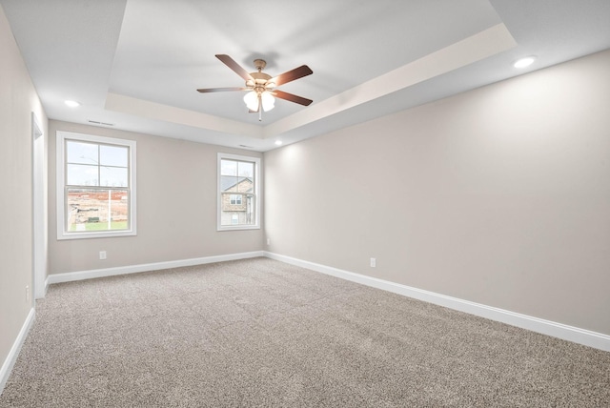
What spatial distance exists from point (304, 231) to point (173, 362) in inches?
135

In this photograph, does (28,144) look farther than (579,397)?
Yes

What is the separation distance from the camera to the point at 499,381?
74.0 inches

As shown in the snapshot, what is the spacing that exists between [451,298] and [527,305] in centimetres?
71

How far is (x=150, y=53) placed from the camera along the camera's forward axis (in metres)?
2.72

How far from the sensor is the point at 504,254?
112 inches

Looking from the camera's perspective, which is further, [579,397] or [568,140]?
[568,140]

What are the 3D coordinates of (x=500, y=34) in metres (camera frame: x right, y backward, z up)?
(1.61, -2.32, 1.39)

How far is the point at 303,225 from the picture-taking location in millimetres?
5324

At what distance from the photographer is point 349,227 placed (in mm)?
4484

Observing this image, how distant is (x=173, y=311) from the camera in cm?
311

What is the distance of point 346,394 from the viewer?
175 cm

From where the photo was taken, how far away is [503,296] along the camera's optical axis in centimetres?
285

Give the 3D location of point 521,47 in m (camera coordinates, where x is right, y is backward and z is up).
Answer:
(1.74, -2.27, 1.26)

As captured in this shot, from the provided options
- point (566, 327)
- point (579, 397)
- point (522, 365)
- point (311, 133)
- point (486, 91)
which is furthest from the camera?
point (311, 133)

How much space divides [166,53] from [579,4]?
10.6 feet

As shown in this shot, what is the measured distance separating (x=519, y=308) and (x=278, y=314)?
2395 millimetres

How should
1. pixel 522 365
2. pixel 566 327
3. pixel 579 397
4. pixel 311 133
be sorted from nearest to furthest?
1. pixel 579 397
2. pixel 522 365
3. pixel 566 327
4. pixel 311 133

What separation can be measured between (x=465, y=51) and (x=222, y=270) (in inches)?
180

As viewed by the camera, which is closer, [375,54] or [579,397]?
[579,397]

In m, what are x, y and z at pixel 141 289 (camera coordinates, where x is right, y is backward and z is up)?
(-2.25, -3.89, -1.18)

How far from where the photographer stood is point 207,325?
9.02 ft

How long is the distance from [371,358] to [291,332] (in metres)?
0.78
